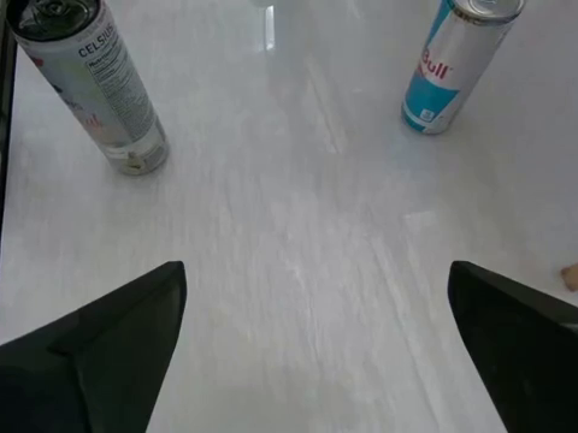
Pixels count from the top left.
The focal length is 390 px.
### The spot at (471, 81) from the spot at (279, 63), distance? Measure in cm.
They're about 19 cm apart.

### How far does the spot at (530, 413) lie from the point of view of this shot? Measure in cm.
8 cm from the camera.

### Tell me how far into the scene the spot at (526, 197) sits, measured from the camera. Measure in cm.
Close to 35 cm.

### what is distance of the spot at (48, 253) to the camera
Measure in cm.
The depth is 33 cm.

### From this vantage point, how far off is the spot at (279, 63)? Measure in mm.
Its depth is about 411 mm.

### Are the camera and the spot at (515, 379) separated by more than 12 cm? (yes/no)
no

